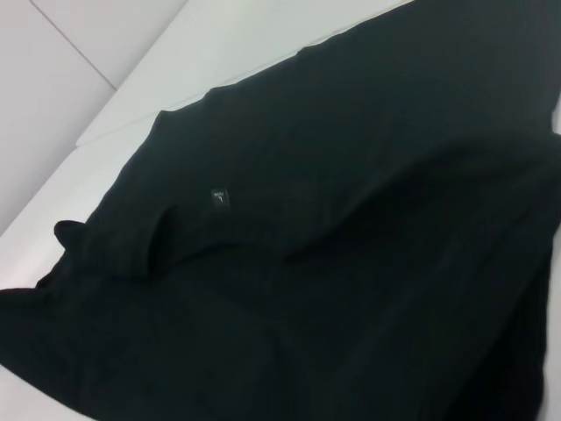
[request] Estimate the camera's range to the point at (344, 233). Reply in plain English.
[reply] The estimated depth of the point at (344, 233) from the camera is 33.7 centimeters.
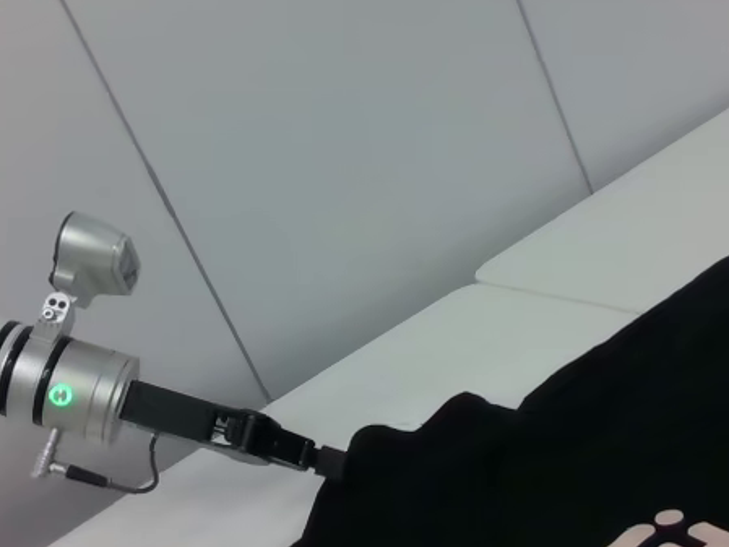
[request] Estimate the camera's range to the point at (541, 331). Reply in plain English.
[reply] The estimated depth of the point at (541, 331) from the camera is 74.5 centimeters.
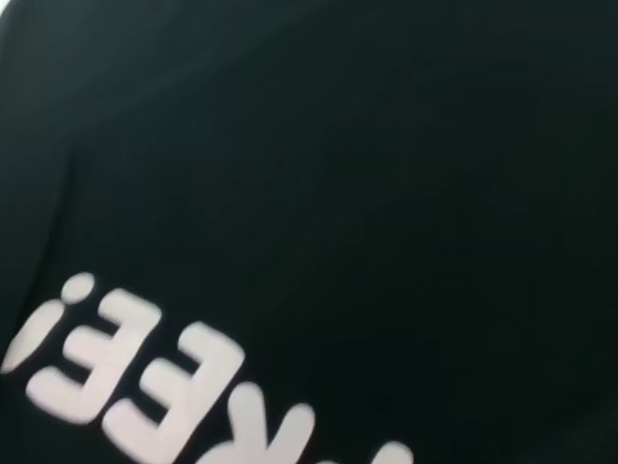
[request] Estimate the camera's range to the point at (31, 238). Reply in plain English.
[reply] The estimated depth of the point at (31, 238) from the camera is 39.4 centimeters.
